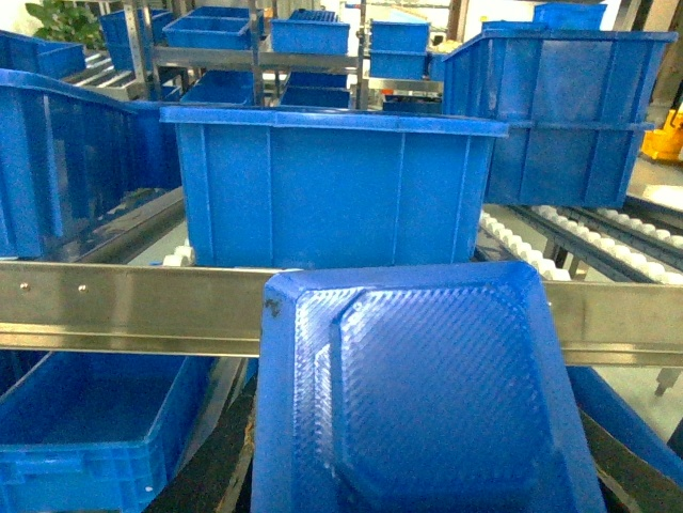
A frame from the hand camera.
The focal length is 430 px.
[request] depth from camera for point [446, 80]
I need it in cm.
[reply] 105.2 cm.
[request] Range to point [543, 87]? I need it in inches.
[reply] 32.0 in.
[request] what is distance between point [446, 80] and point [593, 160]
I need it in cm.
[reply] 40.2 cm.
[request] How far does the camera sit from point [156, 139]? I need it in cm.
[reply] 81.8 cm.
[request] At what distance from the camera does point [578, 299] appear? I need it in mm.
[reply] 443 mm.
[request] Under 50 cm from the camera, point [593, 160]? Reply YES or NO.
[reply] NO.
